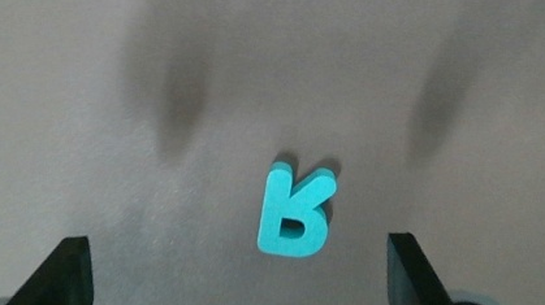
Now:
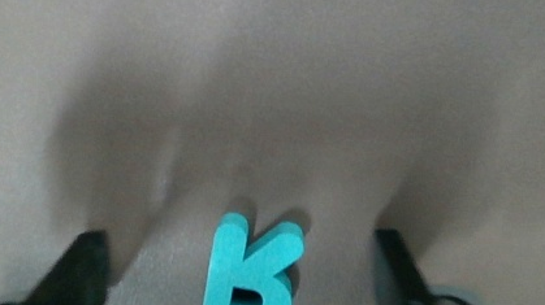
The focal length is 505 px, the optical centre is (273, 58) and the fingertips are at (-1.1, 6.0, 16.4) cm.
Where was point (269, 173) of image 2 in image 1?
[308, 130]
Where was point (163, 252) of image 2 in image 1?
[225, 193]
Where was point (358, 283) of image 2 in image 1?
[379, 214]
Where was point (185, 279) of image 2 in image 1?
[243, 212]
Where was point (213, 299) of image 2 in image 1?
[267, 227]
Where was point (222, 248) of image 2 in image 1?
[273, 188]
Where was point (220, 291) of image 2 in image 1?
[272, 220]
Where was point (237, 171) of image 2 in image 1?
[282, 129]
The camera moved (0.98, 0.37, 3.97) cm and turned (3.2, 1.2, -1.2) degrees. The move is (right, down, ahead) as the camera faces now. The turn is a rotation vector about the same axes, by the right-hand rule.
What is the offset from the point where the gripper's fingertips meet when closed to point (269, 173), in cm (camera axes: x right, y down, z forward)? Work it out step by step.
Same point in image 1: (308, 130)
Lens distortion: small
Corrected for the turn = (308, 130) rotated by (-3.2, -1.2, 1.2) degrees = (296, 160)
Disparity in x = 296 - 269 = 27 px
Pixels from centre = 296 - 273 = 23 px
Depth = (focal length * move right - pixels from centre * move ahead) / disparity = (505 * 0.98 - 23 * 3.97) / 27 = (494.9 - 91.31) / 27 = 403.59 / 27 = 14.9 cm
Right of the camera = (x - centre x) * depth / focal length = (269 - 273) * 14.9 / 505 = -0.1 cm
Down from the camera = (y - centre y) * depth / focal length = (173 - 58) * 14.9 / 505 = 3.4 cm
Offset = (right, down, depth) - fingertips = (-0.1, 3.4, 14.9) - (-1.1, 6.0, 16.4) = (1.0, -2.6, -1.5) cm
Between the fingers? no
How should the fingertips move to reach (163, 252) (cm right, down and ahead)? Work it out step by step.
Same point in image 1: (225, 193)
Lens distortion: small
Corrected for the turn = (225, 193) rotated by (-3.2, -1.2, 1.2) degrees = (210, 223)
Disparity in x = 210 - 163 = 47 px
Pixels from centre = 210 - 273 = -63 px
Depth = (focal length * move right - pixels from centre * move ahead) / disparity = (505 * 0.98 - (-63) * 3.97) / 47 = (494.9 - (-250.11)) / 47 = 745.01 / 47 = 15.9 cm
Right of the camera = (x - centre x) * depth / focal length = (163 - 273) * 15.9 / 505 = -3.5 cm
Down from the camera = (y - centre y) * depth / focal length = (252 - 58) * 15.9 / 505 = 6.1 cm
Offset = (right, down, depth) - fingertips = (-3.5, 6.1, 15.9) - (-1.1, 6.0, 16.4) = (-2.4, 0.1, -0.5) cm
Between the fingers? maybe
